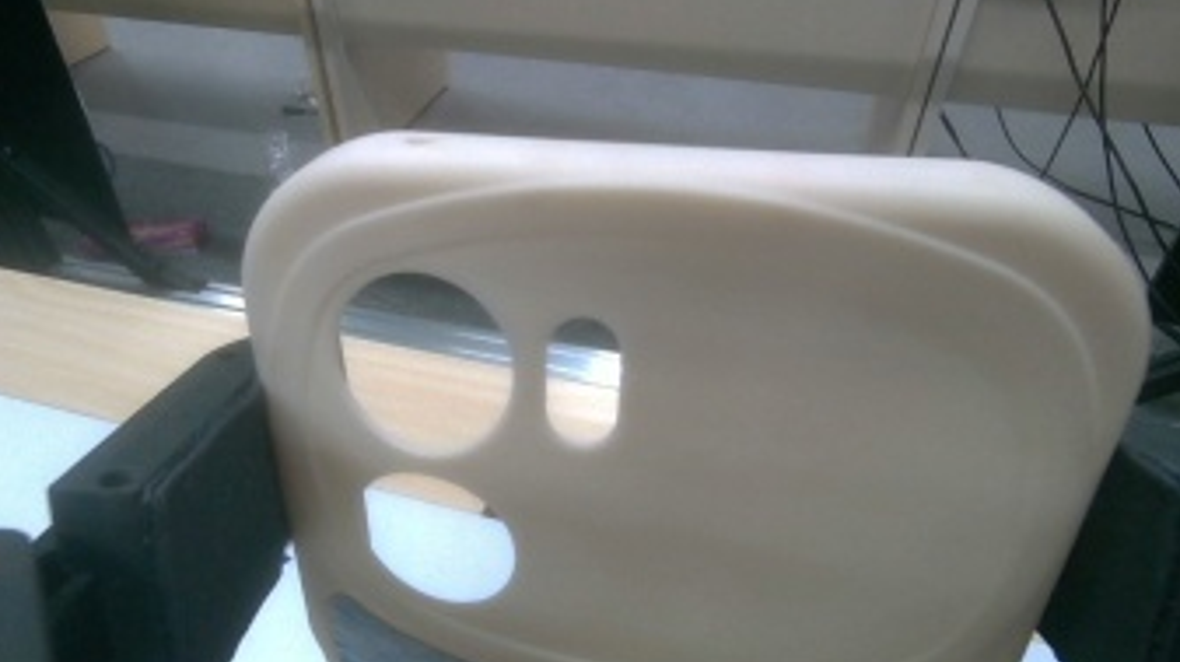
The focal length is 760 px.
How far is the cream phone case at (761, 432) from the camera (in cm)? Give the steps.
True size ≈ 8.2 cm
Edges: (274, 432), (1118, 432)
Apparent size = 1118 - 274 = 844 px
Depth = focal length × true size / apparent size = 760 × 8.2 / 844 = 7.4 cm
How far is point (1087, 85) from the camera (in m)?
1.193
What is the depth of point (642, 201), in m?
0.063
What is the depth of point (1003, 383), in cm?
6.6
